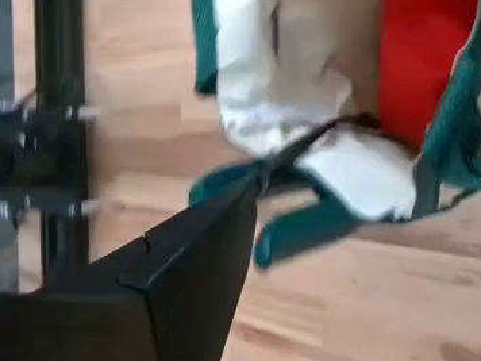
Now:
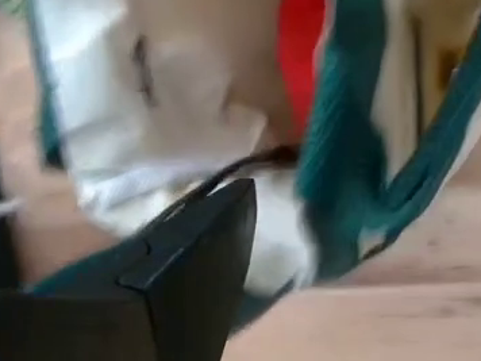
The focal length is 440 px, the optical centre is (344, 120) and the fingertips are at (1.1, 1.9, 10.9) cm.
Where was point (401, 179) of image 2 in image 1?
out of view
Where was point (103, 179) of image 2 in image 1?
[238, 108]
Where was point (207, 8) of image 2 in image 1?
out of view
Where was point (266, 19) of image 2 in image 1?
[368, 4]
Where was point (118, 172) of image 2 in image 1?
[249, 106]
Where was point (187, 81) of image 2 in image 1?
[300, 43]
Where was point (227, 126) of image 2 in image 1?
[321, 87]
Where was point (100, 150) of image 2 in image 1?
[240, 87]
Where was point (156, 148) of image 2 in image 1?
[274, 94]
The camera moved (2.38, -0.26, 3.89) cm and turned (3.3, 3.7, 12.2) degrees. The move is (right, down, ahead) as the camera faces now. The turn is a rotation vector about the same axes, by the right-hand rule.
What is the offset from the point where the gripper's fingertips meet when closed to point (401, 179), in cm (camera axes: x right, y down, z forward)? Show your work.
In image 1: out of view, so can't triangulate
Depth by eye ≈ 10.1 cm
Right of the camera = (x - centre x) × depth / focal length = (401 - 344) × 10.1 / 440 = 1.3 cm
Down from the camera = (y - centre y) × depth / focal length = (179 - 120) × 10.1 / 440 = 1.4 cm
From the fingertips = (right, down, depth) - fingertips = (1.3, 1.4, 10.1) - (1.1, 1.9, 10.9) = (0.2, -0.5, -0.8) cm
Between the fingers? yes
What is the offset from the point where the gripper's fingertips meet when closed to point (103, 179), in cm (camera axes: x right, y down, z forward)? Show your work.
In image 1: (238, 108)
Lens distortion: small
Corrected for the turn = (238, 108) rotated by (-3.3, -3.7, -12.2) degrees = (210, 159)
Parallax in x = 210 - 103 = 107 px
Pixels from centre = 210 - 344 = -134 px
Depth = (focal length × move right - pixels from centre × move ahead) / parallax = (440 × 2.38 - (-134) × 3.89) / 107 = (1047.2 - (-521.26)) / 107 = 1568.46 / 107 = 14.7 cm
Right of the camera ≈ -8.2 cm
Down from the camera ≈ 2.0 cm
From the fingertips = (right, down, depth) - fingertips = (-8.2, 2.0, 14.7) - (1.1, 1.9, 10.9) = (-9.3, 0.1, 3.8) cm
Between the fingers? no
